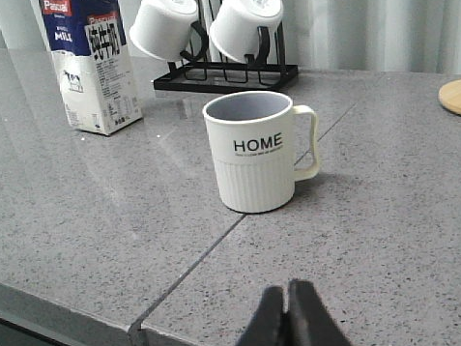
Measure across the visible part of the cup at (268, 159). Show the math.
Actual size ≈ 11.5 cm
Edge pixels: (255, 91), (278, 206)
Size in pixels = √((278 - 255)² + (206 - 91)²) = 117 px
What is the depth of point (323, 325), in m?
0.09
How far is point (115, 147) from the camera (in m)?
0.63
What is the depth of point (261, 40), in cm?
67.1
